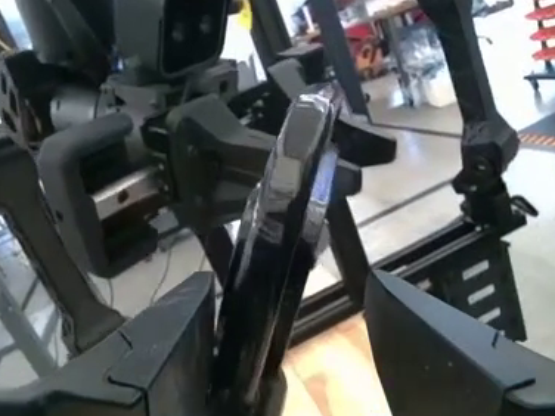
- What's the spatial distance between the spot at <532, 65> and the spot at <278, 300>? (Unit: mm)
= 4346
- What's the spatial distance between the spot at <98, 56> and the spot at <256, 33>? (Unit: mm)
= 342
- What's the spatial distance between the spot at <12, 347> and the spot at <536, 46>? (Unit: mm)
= 4018
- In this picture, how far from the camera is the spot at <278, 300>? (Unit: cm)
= 9.7
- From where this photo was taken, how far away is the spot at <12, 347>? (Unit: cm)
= 205.3
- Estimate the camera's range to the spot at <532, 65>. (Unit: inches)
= 149.5
